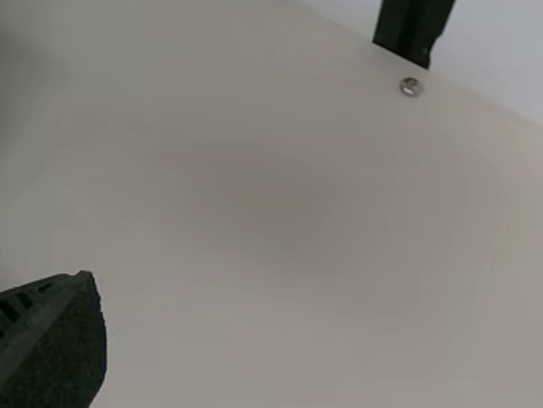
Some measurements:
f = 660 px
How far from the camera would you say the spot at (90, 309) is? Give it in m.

around 0.11 m

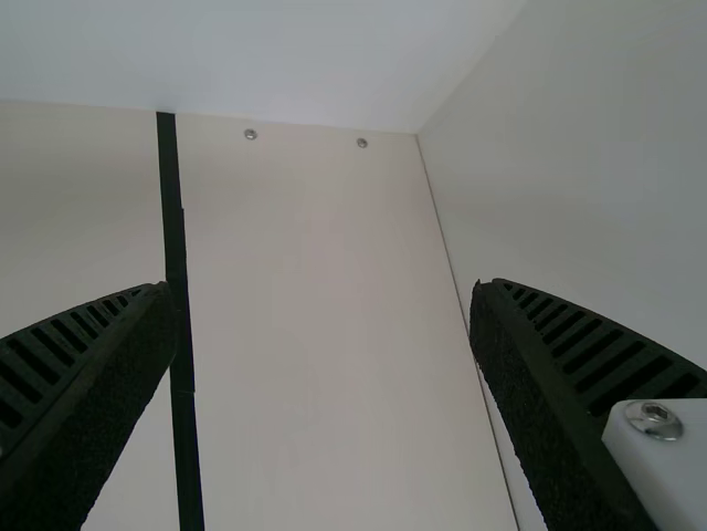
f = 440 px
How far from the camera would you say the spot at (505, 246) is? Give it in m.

around 0.46 m

